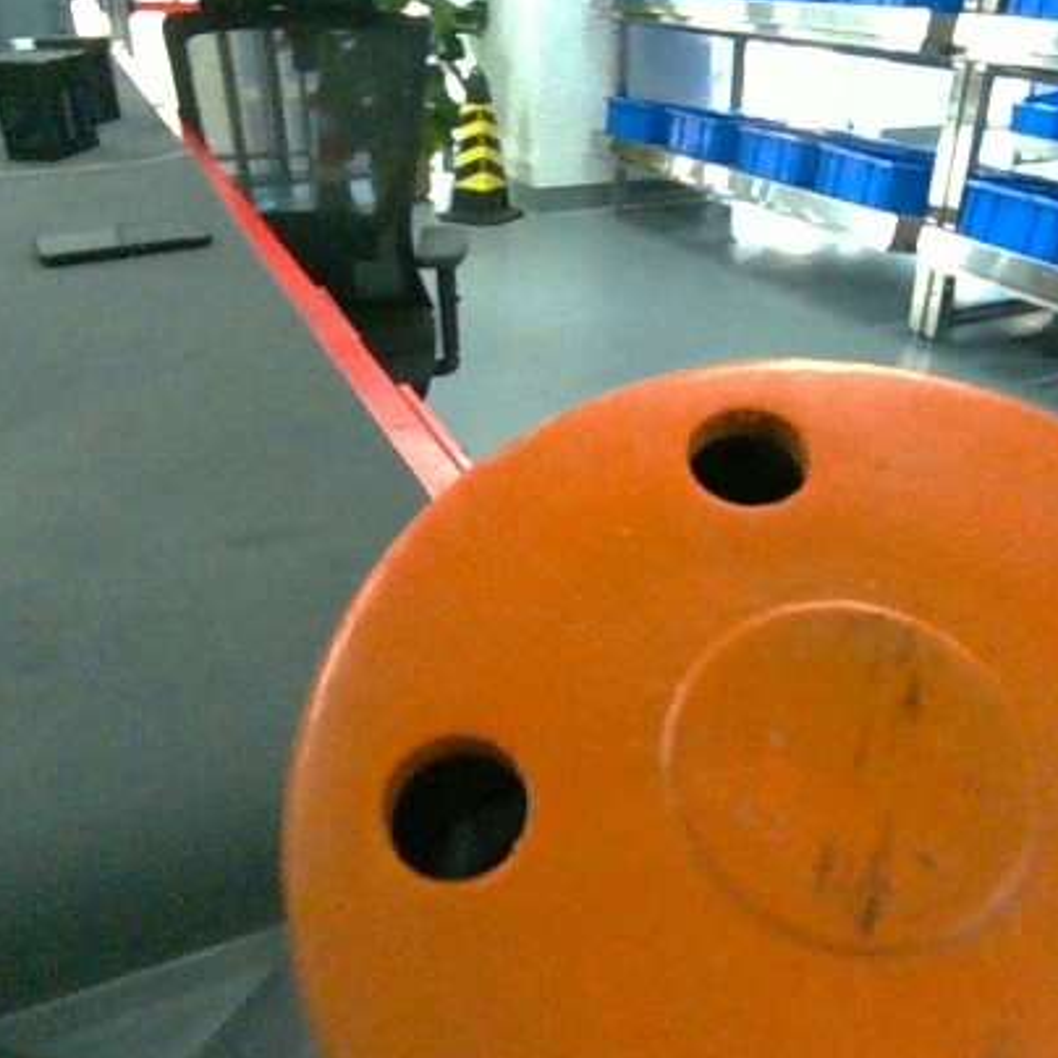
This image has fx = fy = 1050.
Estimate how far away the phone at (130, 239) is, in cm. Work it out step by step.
Real span ≈ 16.6 cm
Edge pixels: (37, 253), (203, 230)
Span in pixels = √((203 − 37)² + (253 − 230)²) = 168 px
Distance = focal length × real span / span in pixels = 1050 × 16.6 / 168 = 103.8 cm
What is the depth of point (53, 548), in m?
0.572
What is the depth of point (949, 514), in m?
0.080
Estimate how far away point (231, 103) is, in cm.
199.1
